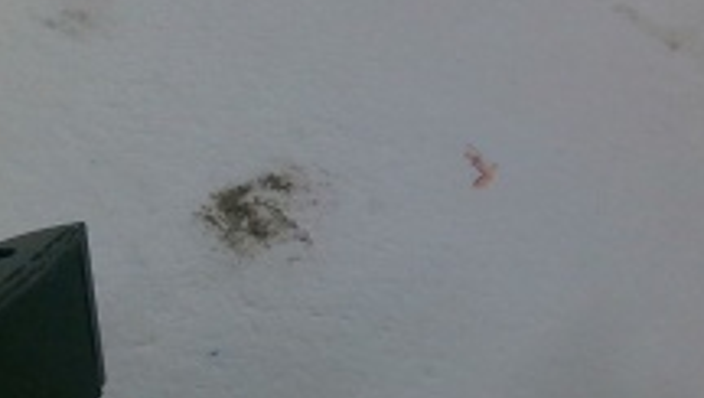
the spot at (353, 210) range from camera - 0.161 metres.
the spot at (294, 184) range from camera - 0.162 metres.
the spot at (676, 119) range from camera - 0.199 metres.
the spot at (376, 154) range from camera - 0.172 metres.
